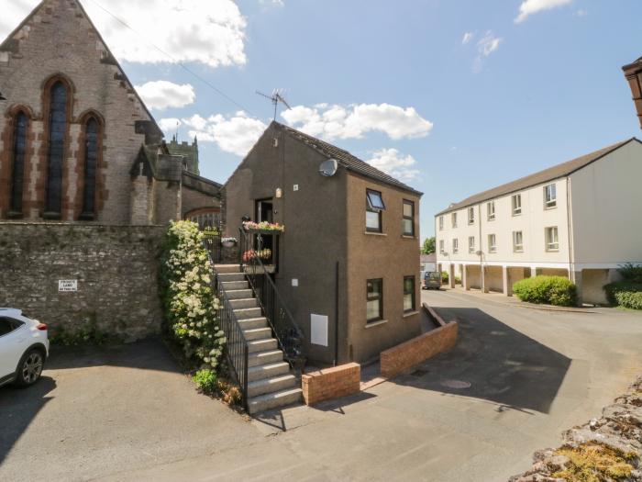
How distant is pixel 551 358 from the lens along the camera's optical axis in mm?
11617

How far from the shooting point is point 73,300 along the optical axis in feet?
34.3

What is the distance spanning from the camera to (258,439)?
6047 millimetres

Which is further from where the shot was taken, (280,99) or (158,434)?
(280,99)

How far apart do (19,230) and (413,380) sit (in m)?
12.5

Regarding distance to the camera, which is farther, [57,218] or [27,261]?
[57,218]

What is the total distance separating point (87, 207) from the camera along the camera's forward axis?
15.1 m

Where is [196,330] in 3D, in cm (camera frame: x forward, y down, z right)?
(886, 233, -325)

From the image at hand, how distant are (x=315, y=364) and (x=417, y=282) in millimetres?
6072

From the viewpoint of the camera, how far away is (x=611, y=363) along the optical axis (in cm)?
1102

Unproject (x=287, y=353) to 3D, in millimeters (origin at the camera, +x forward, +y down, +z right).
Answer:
(9086, 3005, -899)

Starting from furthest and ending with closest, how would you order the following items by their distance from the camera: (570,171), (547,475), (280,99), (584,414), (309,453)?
(570,171) → (280,99) → (584,414) → (309,453) → (547,475)

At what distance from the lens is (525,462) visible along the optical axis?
17.8 feet

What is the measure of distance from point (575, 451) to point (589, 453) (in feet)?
0.62

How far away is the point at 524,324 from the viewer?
1716cm

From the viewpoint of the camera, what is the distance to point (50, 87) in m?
14.6

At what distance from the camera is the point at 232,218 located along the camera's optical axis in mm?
13484

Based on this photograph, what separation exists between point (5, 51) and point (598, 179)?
33723mm

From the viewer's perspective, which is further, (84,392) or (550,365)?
(550,365)

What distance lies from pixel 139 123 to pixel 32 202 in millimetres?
5568

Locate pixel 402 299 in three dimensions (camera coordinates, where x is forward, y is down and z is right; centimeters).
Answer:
(1288, 223, 309)

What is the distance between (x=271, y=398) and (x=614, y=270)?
87.0ft

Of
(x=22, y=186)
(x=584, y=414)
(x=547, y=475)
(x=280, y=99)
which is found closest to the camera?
(x=547, y=475)
